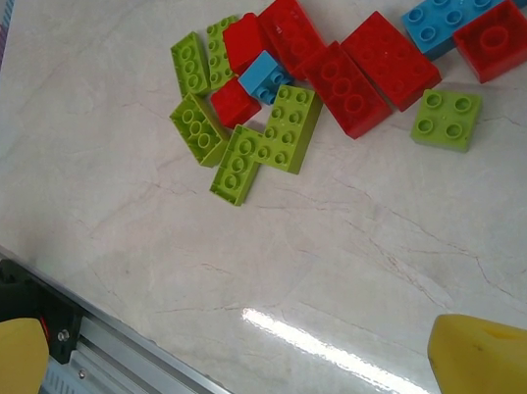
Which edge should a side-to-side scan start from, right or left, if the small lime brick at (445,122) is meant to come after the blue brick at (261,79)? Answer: left
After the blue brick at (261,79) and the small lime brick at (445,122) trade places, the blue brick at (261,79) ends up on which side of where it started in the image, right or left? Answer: right
